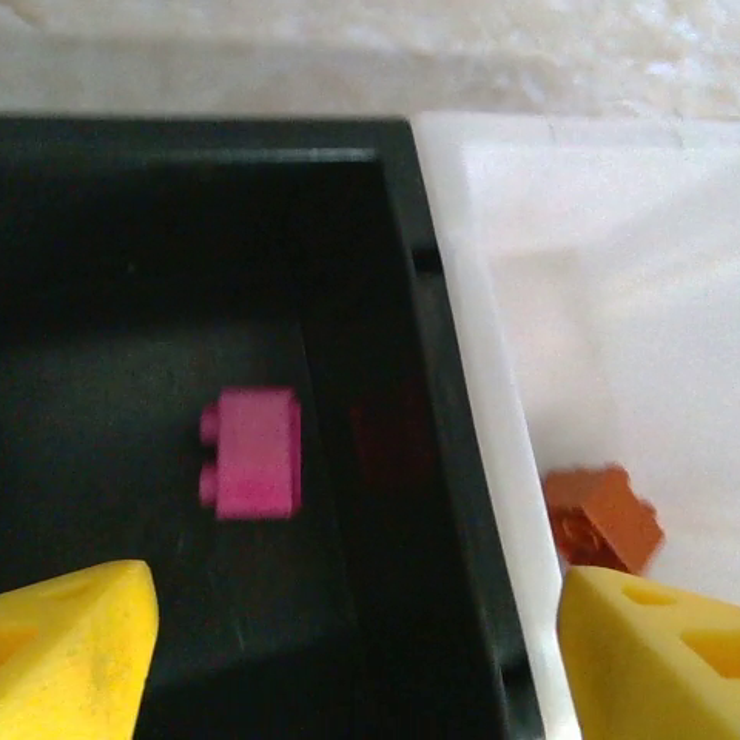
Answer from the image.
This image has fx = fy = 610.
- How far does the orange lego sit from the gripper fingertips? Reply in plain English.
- My estimate: 126 mm.
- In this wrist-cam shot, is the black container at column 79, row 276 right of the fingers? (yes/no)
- No
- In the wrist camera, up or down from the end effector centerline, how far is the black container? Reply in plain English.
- Approximately 23 mm up.
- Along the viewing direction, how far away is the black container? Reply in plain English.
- I'd estimate 168 mm.
